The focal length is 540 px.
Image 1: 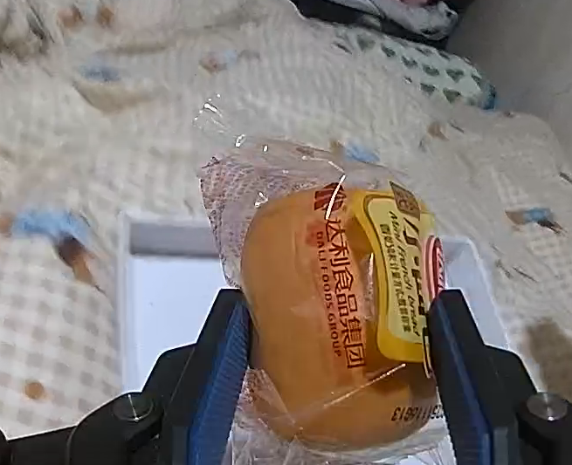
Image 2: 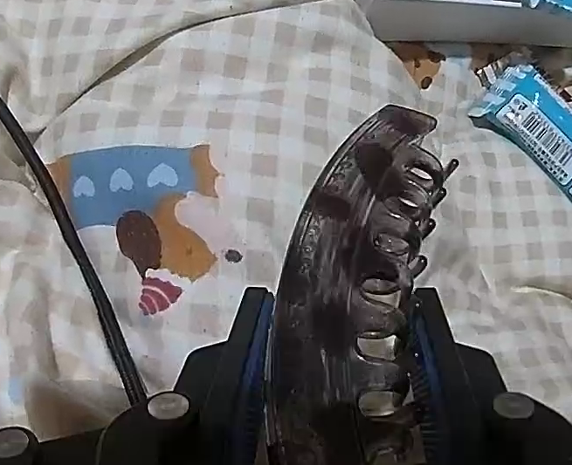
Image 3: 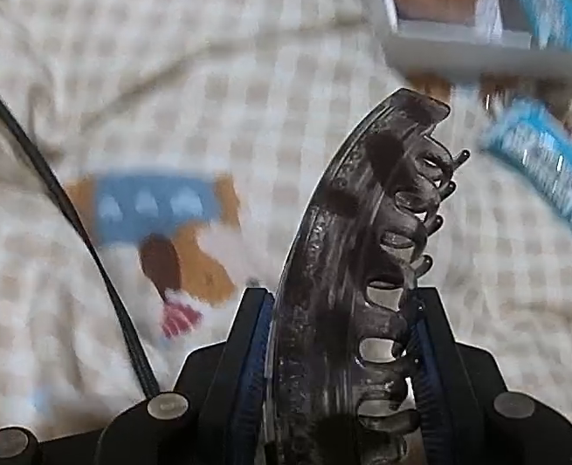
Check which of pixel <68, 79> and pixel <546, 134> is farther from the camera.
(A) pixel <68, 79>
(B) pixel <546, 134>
(B)
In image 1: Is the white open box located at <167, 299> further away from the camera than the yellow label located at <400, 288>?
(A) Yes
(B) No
(A)
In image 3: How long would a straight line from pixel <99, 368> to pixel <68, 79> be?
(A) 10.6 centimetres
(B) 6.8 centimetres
(A)
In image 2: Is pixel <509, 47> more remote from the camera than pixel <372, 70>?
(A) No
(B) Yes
(B)
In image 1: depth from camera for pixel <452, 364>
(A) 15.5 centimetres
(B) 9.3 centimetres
(B)
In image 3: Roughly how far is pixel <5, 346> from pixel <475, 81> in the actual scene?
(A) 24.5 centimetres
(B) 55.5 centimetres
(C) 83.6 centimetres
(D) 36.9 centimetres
(A)
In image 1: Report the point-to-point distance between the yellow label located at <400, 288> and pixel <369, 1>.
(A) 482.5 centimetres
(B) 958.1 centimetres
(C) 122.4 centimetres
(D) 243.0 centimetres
(C)
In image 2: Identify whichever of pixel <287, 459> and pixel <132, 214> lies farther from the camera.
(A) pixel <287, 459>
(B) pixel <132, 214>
(B)
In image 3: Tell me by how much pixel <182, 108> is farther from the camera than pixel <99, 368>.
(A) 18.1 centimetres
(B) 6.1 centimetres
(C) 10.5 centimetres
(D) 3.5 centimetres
(D)
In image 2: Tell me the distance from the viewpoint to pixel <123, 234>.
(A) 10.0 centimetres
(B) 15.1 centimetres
(B)
